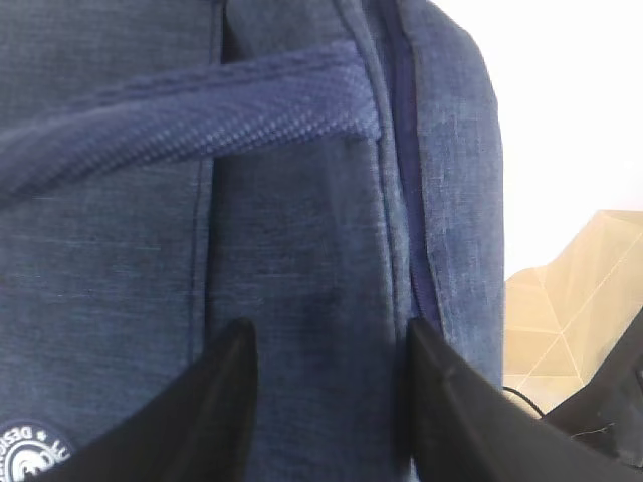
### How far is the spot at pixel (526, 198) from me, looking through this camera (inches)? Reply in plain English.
From the lens, the spot at pixel (526, 198) is about 17.5 inches away.

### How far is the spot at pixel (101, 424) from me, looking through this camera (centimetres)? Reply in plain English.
The range from the camera to the spot at pixel (101, 424) is 13.3 centimetres.

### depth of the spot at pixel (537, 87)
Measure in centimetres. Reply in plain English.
Along the camera's viewing axis, the spot at pixel (537, 87) is 43.6 centimetres out.

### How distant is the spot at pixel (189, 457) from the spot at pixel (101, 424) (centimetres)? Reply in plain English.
distance from the spot at pixel (101, 424) to the spot at pixel (189, 457) is roughly 8.1 centimetres

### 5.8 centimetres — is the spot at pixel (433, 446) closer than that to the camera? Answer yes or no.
No

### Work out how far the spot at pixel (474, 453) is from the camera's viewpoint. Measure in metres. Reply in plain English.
Seen from the camera, the spot at pixel (474, 453) lies at a depth of 0.069 metres.

